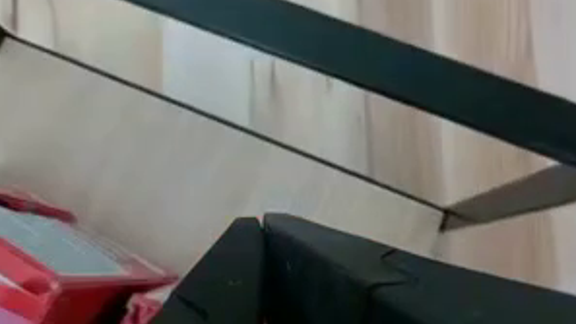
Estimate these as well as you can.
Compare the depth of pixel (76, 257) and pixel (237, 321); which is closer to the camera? Pixel (237, 321)
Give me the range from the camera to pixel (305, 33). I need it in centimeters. 11.5 centimetres
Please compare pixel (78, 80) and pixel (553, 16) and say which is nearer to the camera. Pixel (78, 80)
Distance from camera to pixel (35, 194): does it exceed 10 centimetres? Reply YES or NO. YES
